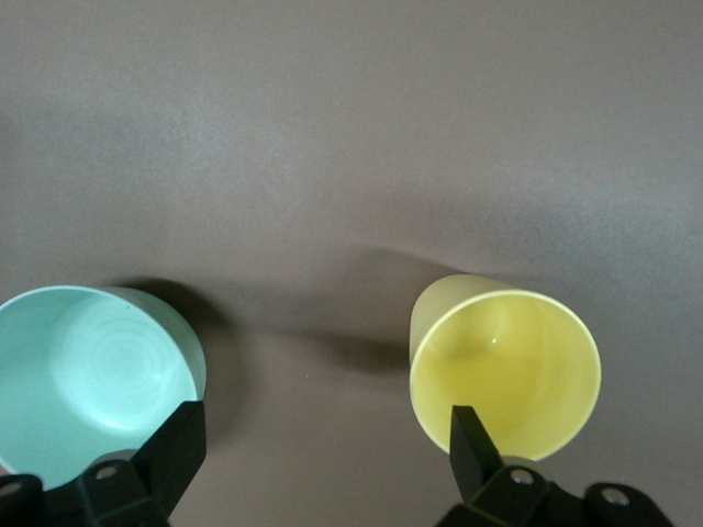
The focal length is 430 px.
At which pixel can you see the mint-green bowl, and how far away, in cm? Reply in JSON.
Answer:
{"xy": [89, 373], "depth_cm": 26.0}

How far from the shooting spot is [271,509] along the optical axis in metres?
0.276

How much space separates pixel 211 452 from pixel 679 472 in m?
0.296

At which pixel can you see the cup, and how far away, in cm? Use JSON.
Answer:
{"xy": [504, 367], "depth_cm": 23.3}

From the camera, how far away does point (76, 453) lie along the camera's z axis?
25.0 cm

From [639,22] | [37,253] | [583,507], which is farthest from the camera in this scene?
[37,253]

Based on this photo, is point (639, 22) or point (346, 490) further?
point (346, 490)

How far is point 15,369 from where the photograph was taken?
236mm

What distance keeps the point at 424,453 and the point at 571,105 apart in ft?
0.724

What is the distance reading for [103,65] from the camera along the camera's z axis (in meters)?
0.227

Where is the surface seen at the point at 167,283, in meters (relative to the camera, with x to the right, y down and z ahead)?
(-0.110, 0.009, 0.249)

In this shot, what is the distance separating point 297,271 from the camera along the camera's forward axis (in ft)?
0.809

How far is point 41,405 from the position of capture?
248mm

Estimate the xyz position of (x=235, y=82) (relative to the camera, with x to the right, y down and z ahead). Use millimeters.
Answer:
(-64, -100, 228)

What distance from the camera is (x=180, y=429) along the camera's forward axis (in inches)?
5.13

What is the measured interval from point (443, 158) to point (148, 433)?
0.799 ft

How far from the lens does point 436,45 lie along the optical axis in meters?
0.222

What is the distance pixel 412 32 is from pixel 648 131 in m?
0.138
